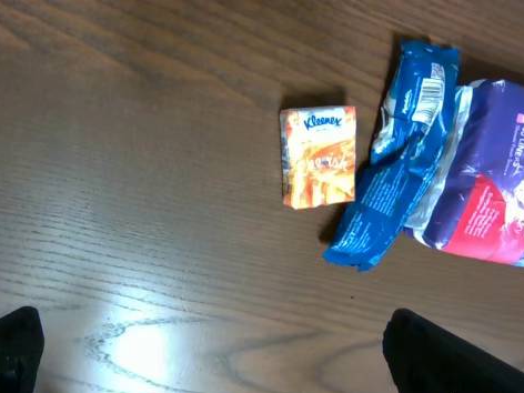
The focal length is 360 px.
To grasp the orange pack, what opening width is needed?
5.5 centimeters
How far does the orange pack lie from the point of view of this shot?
25.9 centimeters
